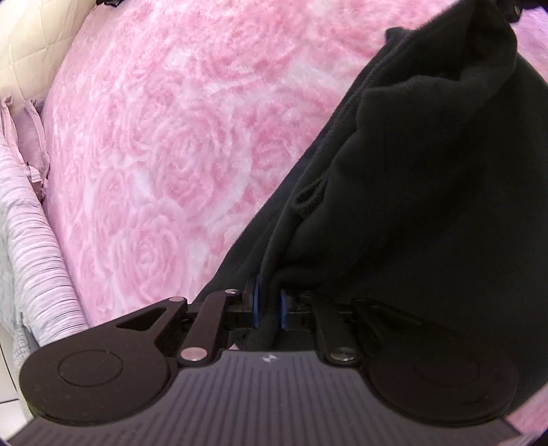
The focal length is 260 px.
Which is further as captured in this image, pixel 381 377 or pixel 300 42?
pixel 300 42

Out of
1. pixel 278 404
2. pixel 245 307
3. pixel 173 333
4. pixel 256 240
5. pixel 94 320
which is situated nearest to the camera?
pixel 278 404

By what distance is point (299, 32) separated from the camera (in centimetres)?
18.2

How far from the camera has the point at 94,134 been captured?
0.338 meters

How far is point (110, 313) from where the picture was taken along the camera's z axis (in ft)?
1.030

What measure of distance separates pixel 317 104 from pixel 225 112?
85 millimetres

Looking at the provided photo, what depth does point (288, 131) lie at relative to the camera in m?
0.190

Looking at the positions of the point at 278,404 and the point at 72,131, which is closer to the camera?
the point at 278,404

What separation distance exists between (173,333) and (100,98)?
461 mm

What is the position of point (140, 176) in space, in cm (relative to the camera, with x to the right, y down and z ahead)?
(-15.5, -5.7, 26.8)

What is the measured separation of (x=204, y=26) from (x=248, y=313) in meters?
0.306

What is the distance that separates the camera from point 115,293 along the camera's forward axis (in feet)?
0.989

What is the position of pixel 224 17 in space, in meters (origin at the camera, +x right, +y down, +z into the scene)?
(-0.055, -0.234, 0.216)

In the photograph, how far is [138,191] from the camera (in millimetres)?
270

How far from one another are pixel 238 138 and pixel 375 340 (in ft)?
0.614

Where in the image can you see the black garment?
[427, 205]

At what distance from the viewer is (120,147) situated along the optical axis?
0.959ft

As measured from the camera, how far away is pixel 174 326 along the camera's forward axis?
0.262 ft
